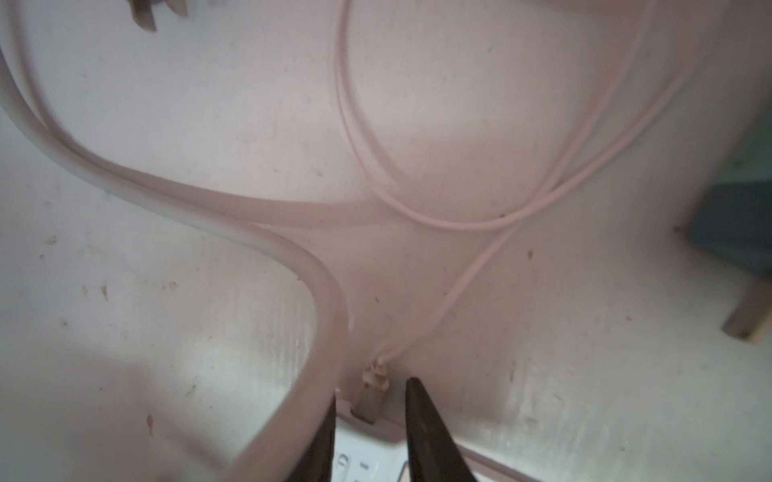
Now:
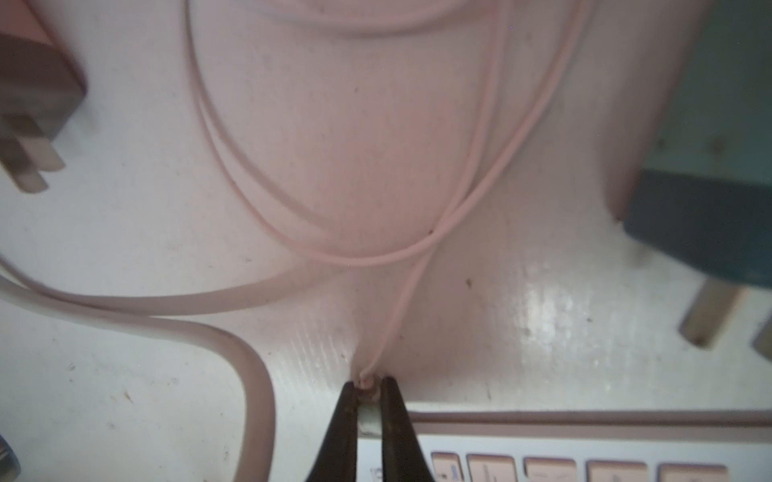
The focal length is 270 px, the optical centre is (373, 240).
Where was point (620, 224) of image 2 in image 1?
[681, 233]
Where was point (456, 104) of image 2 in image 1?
[573, 91]
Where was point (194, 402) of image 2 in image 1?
[183, 316]
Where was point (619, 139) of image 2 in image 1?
[699, 162]
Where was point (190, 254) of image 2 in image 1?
[259, 152]
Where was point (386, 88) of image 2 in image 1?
[517, 58]
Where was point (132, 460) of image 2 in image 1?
[68, 373]
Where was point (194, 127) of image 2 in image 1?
[323, 34]
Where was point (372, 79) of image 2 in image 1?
[507, 46]
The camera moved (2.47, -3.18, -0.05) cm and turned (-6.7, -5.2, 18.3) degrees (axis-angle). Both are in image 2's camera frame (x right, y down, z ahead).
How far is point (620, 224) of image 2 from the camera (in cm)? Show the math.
Match in image 1: (681, 233)
Lens distortion: small
Corrected for the turn = (681, 233) rotated by (6.7, 5.2, -18.3) degrees = (729, 82)
Shift in y = 82 - 224 = -142 px
Pixels from centre = 82 - 240 = -158 px
Depth = (focal length * move down - pixels from centre * move ahead) / shift = (270 * (-3.18) - (-158) * (-0.05)) / (-142) = (-858.6 - 7.9) / (-142) = -866.5 / (-142) = 6.1 cm
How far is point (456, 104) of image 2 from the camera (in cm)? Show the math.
Match in image 1: (573, 91)
Lens distortion: small, but non-square pixels can throw off triangulation
Estimated depth: about 6.3 cm
